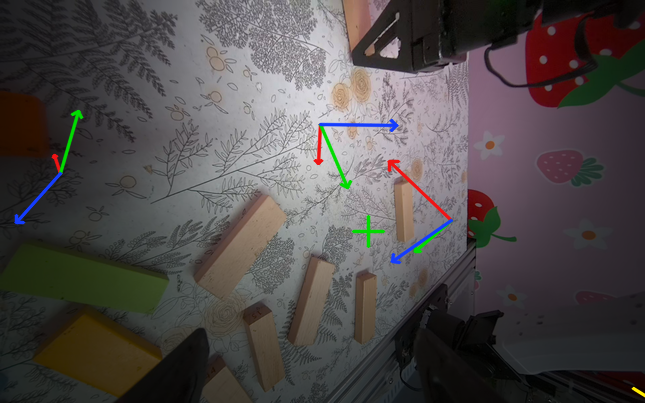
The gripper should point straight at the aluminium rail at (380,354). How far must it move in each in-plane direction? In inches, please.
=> right 4.4, down 11.1
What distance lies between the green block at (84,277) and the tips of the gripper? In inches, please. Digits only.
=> 5.7
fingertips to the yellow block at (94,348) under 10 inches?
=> Yes.
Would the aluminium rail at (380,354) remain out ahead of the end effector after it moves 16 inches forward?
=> No.
